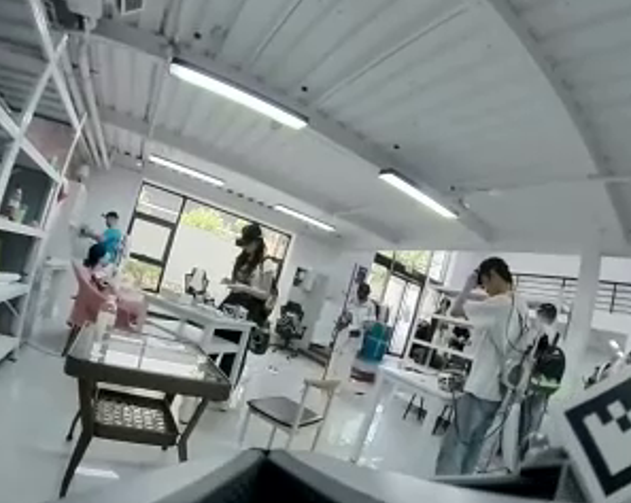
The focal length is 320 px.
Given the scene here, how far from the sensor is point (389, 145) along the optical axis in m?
3.394

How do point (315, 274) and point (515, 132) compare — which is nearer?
point (515, 132)

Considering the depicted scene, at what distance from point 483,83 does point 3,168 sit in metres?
2.965

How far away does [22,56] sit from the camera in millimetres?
1110

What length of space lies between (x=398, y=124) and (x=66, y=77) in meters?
3.069

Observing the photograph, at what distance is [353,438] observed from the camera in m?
2.606

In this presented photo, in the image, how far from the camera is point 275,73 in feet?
8.760

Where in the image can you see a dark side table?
[139,389]

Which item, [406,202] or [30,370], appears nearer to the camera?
[30,370]

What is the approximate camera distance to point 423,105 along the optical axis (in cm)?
265.1

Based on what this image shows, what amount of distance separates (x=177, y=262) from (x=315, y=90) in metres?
3.019

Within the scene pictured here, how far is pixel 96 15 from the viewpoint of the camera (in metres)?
1.686

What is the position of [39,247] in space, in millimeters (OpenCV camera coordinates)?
(-1960, -90, 1801)

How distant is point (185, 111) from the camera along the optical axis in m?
3.480

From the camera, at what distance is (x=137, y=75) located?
286.0 centimetres

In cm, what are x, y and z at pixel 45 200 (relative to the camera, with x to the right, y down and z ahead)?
(-193.1, -44.0, 185.1)

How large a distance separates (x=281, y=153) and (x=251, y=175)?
24.82 inches

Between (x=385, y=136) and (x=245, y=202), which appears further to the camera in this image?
(x=245, y=202)
